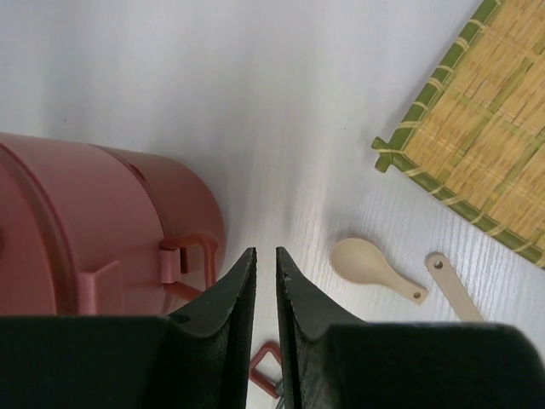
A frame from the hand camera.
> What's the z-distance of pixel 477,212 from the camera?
0.219 m
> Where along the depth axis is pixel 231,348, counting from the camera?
0.060 m
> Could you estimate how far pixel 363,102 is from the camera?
0.246 m
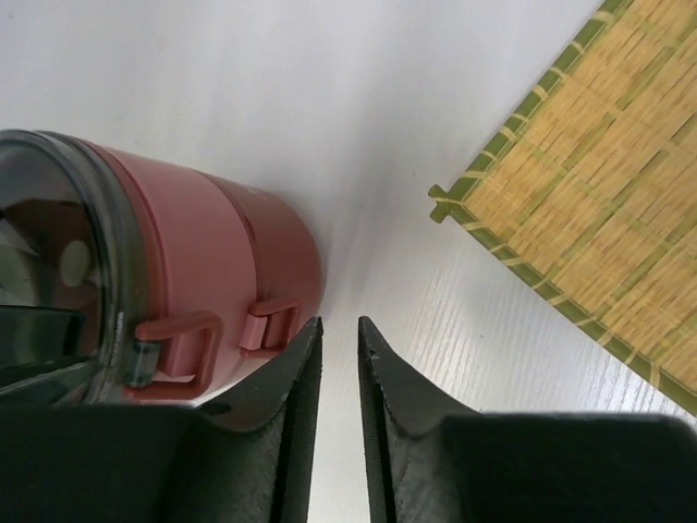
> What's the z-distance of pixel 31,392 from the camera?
0.128 m
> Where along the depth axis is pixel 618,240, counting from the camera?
0.242 m
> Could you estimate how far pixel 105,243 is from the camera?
0.156 m
